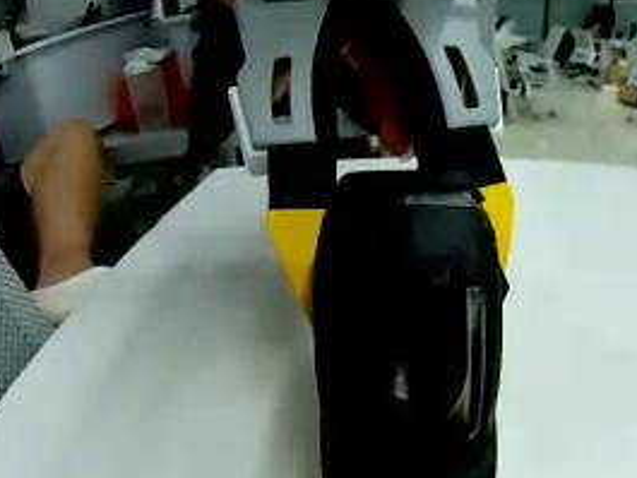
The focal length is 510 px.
Need the camera-distance difference: point 621,359 minus the tape measure at 402,327. (in inches)
=> 2.7 inches
Estimate how far from the lens point 8,87 is. (in inches)
=> 37.0 inches
What is the distance between point 296,140 and the tape measure at 402,327, measured point to point in inches?
=> 3.2 inches
Could you work out the distance between point 621,359 and point 111,320 in inches?
=> 9.5 inches
Tell me how far into the scene point 212,387 sits, measured from the camera. (in inches)
=> 7.6 inches
Order point 243,10 and point 597,181 by distance to the camera: which is closest?
=> Point 243,10
What depth does the camera see point 111,320 at in inches?
=> 9.7 inches
Measure the straight-line distance from point 597,181 to point 212,387. (in inches)
=> 13.5 inches
